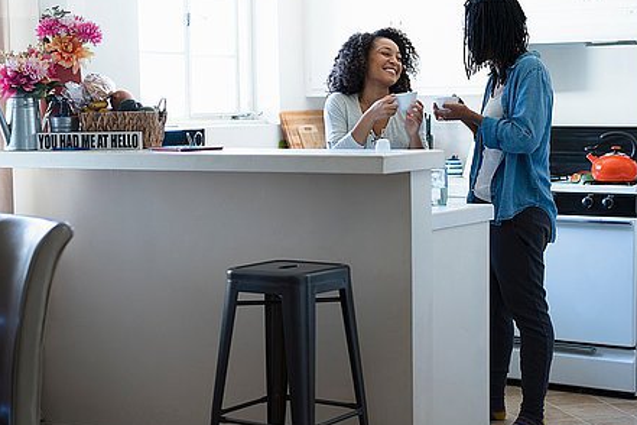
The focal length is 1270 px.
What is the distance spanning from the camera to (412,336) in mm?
3878

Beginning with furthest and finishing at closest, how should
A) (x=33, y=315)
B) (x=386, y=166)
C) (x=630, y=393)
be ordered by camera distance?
(x=630, y=393) > (x=386, y=166) > (x=33, y=315)

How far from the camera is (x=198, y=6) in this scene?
5.99 metres

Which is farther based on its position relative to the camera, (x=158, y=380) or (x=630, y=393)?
(x=630, y=393)

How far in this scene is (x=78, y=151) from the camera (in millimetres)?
4362

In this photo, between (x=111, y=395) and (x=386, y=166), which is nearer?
(x=386, y=166)

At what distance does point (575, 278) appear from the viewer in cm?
528

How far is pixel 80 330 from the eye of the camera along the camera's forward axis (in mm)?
4583

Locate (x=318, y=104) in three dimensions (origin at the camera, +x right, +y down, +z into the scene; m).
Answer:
(0.00, -0.55, 6.52)

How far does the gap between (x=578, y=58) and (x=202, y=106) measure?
177cm

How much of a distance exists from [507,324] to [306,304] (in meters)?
1.35

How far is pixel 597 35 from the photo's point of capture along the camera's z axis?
5455 millimetres

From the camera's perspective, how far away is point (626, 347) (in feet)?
17.0

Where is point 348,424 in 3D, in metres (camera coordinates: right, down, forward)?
(0.10, 0.67, 4.01)

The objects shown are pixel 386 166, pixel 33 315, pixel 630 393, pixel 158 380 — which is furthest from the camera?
pixel 630 393

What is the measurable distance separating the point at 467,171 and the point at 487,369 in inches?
56.3

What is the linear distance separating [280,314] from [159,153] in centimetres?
67

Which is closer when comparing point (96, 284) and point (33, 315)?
point (33, 315)

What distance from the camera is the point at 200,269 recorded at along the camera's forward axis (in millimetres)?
4270

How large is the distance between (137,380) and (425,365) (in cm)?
109

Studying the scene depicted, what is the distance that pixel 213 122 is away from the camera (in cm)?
602

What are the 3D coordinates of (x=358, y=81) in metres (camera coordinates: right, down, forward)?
(0.15, -0.50, 4.81)

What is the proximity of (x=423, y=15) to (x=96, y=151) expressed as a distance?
7.12 feet
